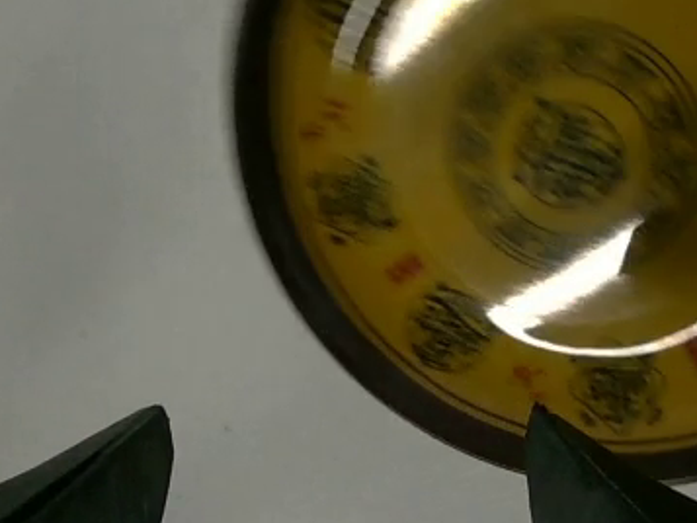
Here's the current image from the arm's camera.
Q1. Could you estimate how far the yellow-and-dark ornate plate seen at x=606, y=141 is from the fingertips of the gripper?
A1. 7.9 centimeters

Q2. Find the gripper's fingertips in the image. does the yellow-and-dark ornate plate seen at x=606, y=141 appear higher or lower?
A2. higher

